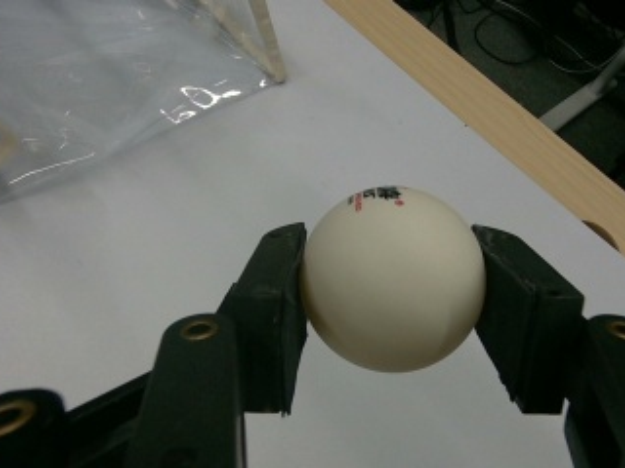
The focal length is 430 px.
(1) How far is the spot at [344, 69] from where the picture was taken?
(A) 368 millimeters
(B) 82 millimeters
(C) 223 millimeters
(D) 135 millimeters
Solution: A
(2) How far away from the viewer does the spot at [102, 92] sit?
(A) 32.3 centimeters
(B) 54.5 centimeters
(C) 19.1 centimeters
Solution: A
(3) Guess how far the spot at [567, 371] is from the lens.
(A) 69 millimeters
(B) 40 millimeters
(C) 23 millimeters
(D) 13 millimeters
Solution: A
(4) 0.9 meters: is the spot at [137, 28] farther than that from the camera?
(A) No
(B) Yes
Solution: A
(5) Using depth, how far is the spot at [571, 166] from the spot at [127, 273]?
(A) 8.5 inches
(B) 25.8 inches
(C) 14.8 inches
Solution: C
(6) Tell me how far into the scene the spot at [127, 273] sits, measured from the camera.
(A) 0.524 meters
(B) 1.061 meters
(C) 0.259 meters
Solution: C
